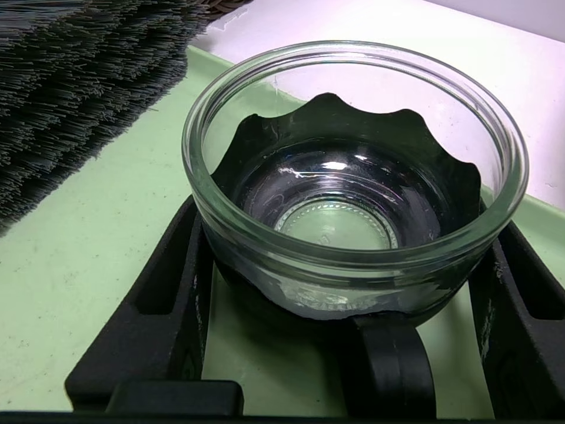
> Guess how far pixel 309,358 is from the lens. Round it. Answer in a sentence.
From where the picture was taken, pixel 309,358 is about 11 cm away.
> From the camera's point of view, how much farther is pixel 552,60 than pixel 261,270? Round it. Answer in a sentence.
The distance from the camera to pixel 552,60 minus the distance to pixel 261,270 comes out to 14 cm.
> Quick one: pixel 478,140 or pixel 385,383, which is farther out from the camera? Answer in a sentence.
Seen from the camera, of pixel 385,383 and pixel 478,140 the further one is pixel 478,140.
> What distance separates pixel 457,245 from the camera? Round it. Tell me briefly.
The distance from the camera to pixel 457,245 is 8 cm.
